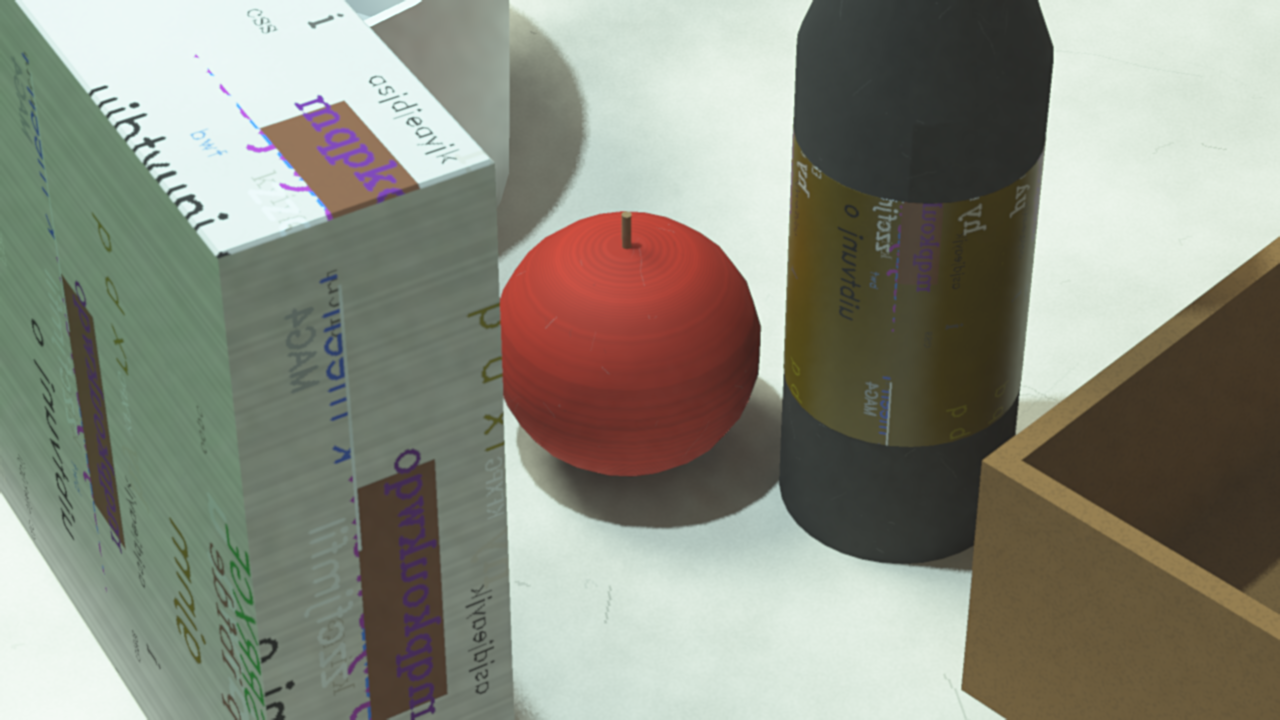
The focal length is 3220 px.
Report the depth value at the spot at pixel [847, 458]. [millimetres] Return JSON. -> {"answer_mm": 798}
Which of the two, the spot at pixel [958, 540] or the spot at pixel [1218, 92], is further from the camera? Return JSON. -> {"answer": "spot at pixel [1218, 92]"}
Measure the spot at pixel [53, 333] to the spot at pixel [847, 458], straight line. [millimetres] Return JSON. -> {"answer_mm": 199}
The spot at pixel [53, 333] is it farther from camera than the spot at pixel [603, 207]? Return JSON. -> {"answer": false}
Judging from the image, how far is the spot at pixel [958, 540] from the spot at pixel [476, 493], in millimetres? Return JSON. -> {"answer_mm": 187}
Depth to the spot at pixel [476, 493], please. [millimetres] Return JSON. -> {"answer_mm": 669}
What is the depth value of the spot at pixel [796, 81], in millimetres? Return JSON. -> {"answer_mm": 752}
